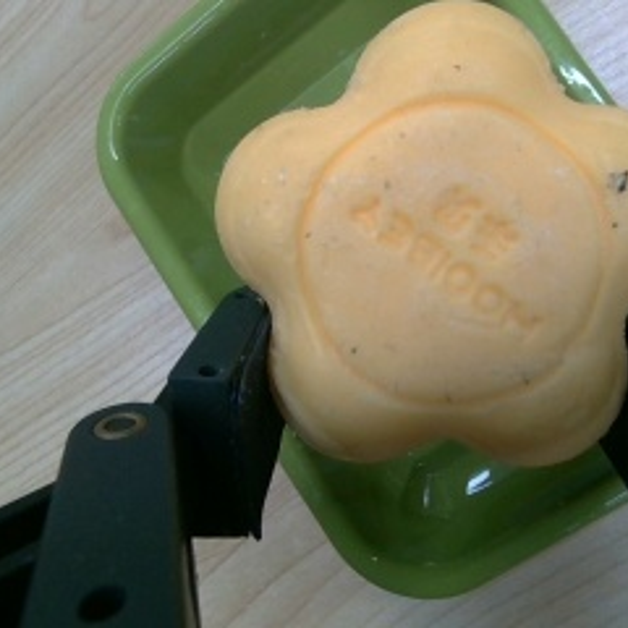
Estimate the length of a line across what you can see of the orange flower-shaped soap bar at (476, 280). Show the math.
Real size ≈ 5.7 cm
Edge pixels: (268, 120), (621, 392)
Size in pixels = √((621 − 268)² + (392 − 120)²) = 446 px
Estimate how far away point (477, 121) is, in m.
0.06
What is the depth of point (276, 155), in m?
0.07
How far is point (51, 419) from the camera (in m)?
0.17
